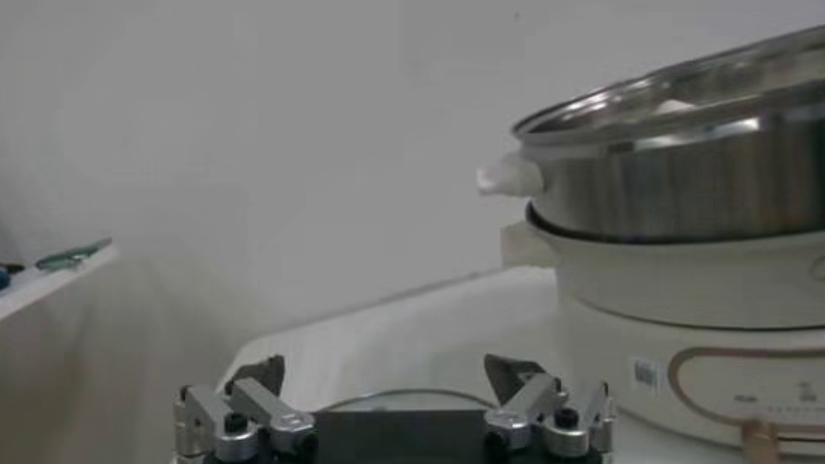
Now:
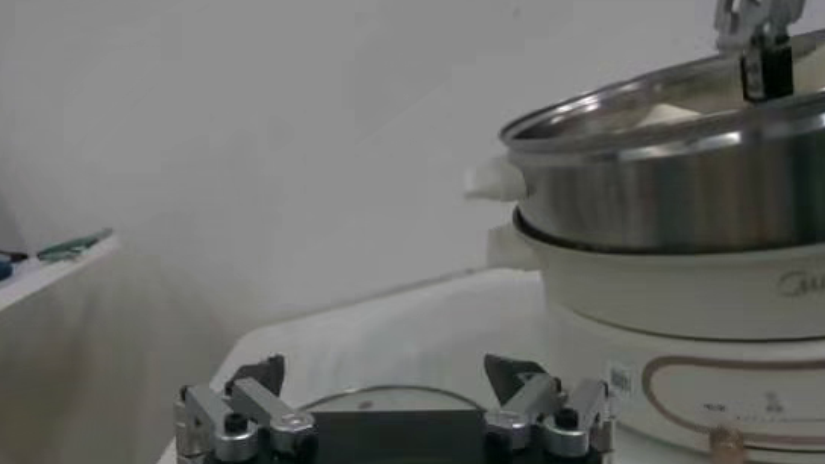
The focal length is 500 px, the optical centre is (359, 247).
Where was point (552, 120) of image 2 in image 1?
[564, 117]
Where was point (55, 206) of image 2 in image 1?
[51, 216]
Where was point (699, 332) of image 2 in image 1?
[726, 322]
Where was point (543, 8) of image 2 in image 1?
[543, 8]
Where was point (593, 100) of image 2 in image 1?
[603, 98]
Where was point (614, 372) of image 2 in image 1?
[638, 366]
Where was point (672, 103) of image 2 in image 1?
[680, 100]
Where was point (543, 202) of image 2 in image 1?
[560, 195]
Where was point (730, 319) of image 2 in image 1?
[758, 307]
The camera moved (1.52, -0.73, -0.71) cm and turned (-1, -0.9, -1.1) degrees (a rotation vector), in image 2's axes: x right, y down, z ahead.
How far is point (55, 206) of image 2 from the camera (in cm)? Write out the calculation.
Match in image 1: (51, 216)
Lens distortion: small
Without the rotation = (51, 216) rotated by (1, 0.9, 1.1) degrees = (62, 202)
Disparity in x = 62 - 55 = 7 px, too small to triangulate
Depth by eye ≈ 76.3 cm
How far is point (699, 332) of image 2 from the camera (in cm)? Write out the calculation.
Match in image 1: (726, 322)
Lens distortion: small
Without the rotation = (726, 322) rotated by (1, 0.9, 1.1) degrees = (736, 321)
Disparity in x = 736 - 699 = 37 px
Pixels from centre = 736 - 359 = 377 px
Depth = (focal length × move right - pixels from centre × move ahead) / disparity = (500 × 1.52 - 377 × (-0.71)) / 37 = (760 - (-267.67)) / 37 = 1027.67 / 37 = 27.8 cm
